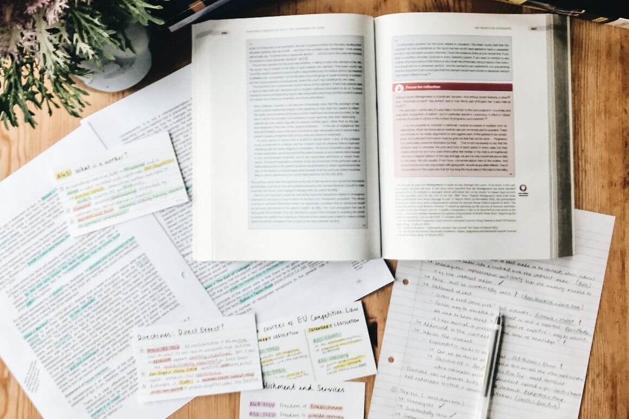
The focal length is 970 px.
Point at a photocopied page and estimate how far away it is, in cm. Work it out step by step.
Position in the image: (176, 222)
Endpoints: (116, 103), (315, 306)
Size in the image = √((315 - 116)² + (306 - 103)²) = 284 px
True size ≈ 28.5 cm
Distance from the camera = focal length · true size / size in the image = 970 · 28.5 / 284 = 97.3 cm
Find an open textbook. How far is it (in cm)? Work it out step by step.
Position in the image: (387, 134)
Endpoints: (195, 140), (570, 136)
Size in the image = √((570 - 195)² + (140 - 136)²) = 375 px
True size ≈ 37.0 cm
Distance from the camera = focal length · true size / size in the image = 970 · 37.0 / 375 = 95.7 cm
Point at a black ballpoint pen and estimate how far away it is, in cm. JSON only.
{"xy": [487, 391], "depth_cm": 96.5}
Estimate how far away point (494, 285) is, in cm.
97.6
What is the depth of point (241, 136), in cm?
96.3
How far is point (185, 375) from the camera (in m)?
0.966
